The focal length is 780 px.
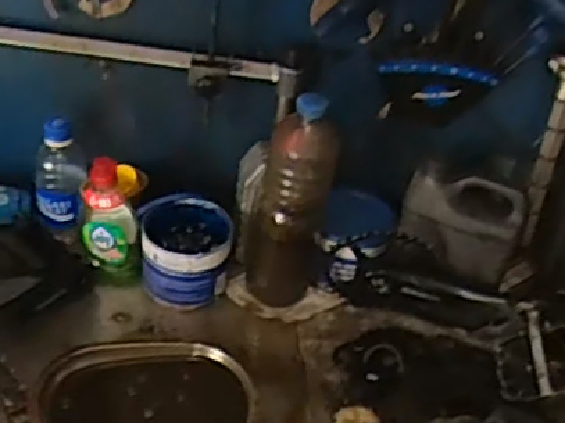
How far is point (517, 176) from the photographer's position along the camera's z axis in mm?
963

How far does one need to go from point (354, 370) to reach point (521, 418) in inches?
7.62

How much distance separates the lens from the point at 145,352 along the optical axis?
0.80 m

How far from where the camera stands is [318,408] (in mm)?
798

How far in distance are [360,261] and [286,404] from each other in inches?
7.71

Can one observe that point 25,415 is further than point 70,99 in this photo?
No

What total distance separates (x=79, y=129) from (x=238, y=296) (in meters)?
0.29

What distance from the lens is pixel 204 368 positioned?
2.655ft

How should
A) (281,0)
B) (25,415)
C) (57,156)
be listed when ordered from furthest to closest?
(57,156), (281,0), (25,415)

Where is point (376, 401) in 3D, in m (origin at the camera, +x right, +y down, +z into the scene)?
(0.100, 0.202, 0.832)

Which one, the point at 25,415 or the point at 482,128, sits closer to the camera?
the point at 25,415

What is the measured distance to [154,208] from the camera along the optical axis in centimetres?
89.8

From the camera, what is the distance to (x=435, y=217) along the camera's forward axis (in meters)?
0.88

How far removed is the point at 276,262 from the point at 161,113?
9.19 inches

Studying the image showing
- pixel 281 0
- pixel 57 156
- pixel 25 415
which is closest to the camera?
pixel 25 415

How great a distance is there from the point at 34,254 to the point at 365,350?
1.370 feet

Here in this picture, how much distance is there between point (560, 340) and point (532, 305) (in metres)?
0.05

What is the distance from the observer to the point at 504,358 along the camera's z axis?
2.838 feet

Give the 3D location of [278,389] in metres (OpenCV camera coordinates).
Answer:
(-0.005, 0.191, 0.836)

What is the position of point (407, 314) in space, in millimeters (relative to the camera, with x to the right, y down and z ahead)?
(149, 122, 937)

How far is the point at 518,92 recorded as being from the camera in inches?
35.62

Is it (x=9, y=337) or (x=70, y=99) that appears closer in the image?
(x=9, y=337)

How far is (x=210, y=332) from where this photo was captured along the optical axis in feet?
3.01
